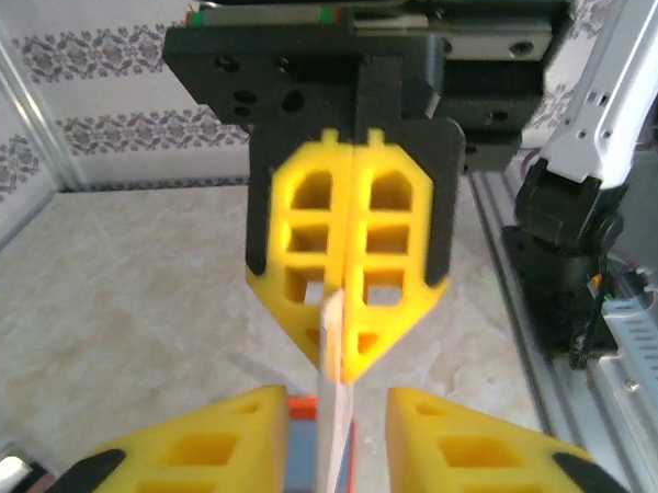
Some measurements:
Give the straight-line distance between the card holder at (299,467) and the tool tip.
28.8 centimetres in a straight line.

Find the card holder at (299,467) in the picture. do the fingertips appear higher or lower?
The fingertips are higher in the picture.

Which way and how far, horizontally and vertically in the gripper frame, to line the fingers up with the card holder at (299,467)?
Go 2.9 centimetres left and 23.5 centimetres down.

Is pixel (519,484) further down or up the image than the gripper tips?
In the image, pixel (519,484) appears further down.

